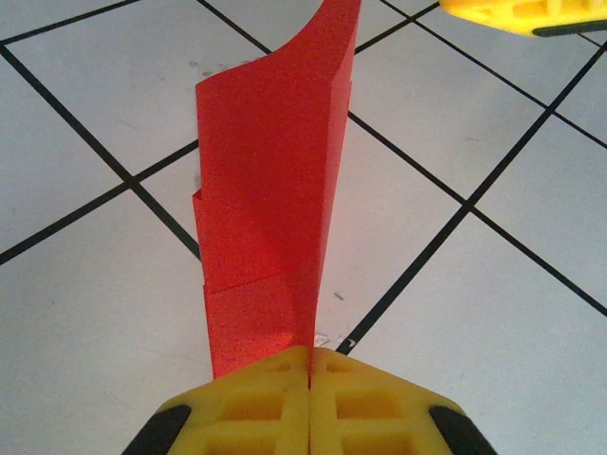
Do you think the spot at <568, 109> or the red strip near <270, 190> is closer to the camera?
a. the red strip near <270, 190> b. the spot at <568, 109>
a. the red strip near <270, 190>
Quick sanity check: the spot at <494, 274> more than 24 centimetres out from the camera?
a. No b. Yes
a. No
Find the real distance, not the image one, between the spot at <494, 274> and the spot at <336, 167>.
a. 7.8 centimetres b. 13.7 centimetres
a. 7.8 centimetres
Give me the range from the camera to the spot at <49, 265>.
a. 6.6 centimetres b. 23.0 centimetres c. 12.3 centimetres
c. 12.3 centimetres
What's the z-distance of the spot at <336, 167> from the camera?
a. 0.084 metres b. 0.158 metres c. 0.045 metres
b. 0.158 metres
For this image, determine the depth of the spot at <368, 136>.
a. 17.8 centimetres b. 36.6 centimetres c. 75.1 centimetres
a. 17.8 centimetres
